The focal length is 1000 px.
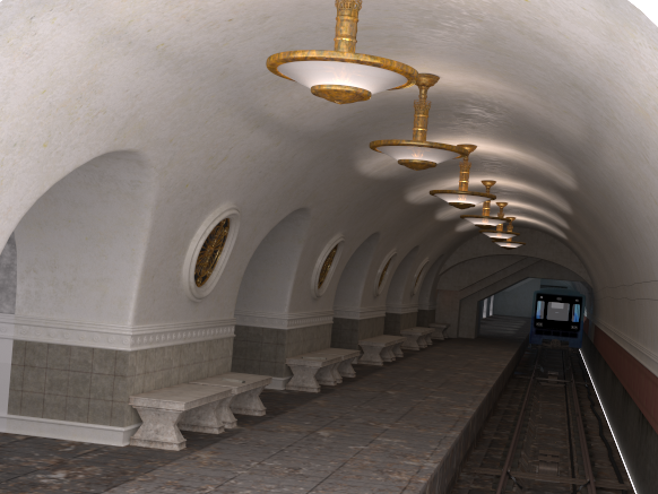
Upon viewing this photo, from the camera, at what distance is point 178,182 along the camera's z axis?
33.1 feet

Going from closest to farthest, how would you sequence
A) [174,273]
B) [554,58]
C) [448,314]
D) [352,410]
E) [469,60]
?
1. [554,58]
2. [469,60]
3. [174,273]
4. [352,410]
5. [448,314]

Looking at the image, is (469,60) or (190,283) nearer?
(469,60)

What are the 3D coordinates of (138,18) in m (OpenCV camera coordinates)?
(-1.29, -1.55, 7.00)

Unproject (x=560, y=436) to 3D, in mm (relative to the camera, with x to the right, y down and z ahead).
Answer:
(4941, 4060, 21067)

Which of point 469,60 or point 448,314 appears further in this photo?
point 448,314

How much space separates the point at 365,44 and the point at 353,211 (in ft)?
27.7

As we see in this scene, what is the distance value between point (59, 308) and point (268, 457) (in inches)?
104

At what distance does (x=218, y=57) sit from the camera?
8.31 meters

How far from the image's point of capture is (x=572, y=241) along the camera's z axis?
2784 centimetres

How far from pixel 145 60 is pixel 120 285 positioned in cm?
330

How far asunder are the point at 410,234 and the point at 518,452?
7827 mm

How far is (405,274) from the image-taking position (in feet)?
90.9

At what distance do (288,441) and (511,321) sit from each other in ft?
159

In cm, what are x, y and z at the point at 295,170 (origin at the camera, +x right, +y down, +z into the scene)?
(-42, -97, 1285)

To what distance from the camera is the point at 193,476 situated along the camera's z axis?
29.7ft

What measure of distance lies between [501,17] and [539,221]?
21275 millimetres

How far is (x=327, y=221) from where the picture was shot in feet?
53.5

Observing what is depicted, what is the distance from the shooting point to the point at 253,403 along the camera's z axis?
13125 mm

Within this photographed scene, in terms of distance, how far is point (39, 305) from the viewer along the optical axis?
1054 centimetres

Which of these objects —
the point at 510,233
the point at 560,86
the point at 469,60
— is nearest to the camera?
the point at 560,86

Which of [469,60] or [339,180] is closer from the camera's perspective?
[469,60]

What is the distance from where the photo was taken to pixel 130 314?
10321mm
